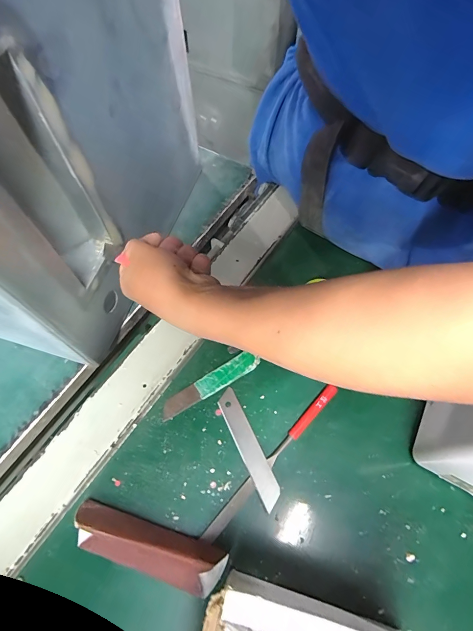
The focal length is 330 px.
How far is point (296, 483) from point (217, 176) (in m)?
0.386

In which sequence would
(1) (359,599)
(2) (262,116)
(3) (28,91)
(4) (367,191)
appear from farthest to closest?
(2) (262,116), (4) (367,191), (1) (359,599), (3) (28,91)

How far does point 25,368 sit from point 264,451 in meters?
0.252

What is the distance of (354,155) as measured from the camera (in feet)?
0.911

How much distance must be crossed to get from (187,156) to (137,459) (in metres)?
0.335

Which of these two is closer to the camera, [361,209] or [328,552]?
[328,552]

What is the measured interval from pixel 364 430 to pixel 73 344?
26.3 cm

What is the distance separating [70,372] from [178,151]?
0.265m

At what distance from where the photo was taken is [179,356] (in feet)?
1.041

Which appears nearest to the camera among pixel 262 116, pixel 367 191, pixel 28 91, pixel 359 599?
pixel 28 91

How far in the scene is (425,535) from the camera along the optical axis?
0.839ft

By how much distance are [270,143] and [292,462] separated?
32.3cm

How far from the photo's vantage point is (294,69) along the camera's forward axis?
0.323 metres

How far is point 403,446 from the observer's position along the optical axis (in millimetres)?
286

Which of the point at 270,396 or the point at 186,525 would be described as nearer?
the point at 186,525

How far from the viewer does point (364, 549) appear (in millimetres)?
254

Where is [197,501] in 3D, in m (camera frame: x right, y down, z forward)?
(-0.032, 0.153, 0.268)

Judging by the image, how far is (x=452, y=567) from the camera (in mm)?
247

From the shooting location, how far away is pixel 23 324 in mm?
252

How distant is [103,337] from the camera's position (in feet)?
1.056

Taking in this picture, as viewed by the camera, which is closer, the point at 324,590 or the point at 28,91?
the point at 28,91

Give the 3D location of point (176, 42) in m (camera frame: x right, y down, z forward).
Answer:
(-0.057, -0.258, 0.309)

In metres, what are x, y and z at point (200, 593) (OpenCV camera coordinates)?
(-0.027, 0.203, 0.239)
